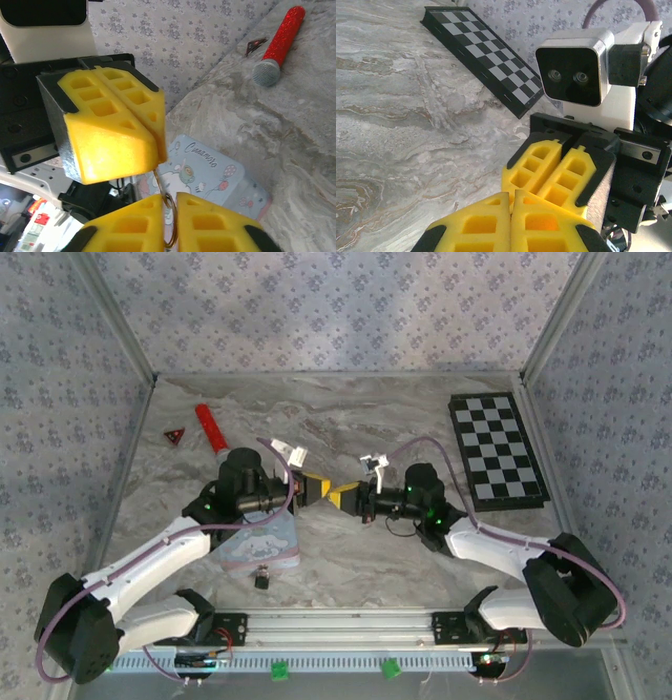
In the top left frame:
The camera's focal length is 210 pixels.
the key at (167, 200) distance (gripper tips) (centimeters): 0.8
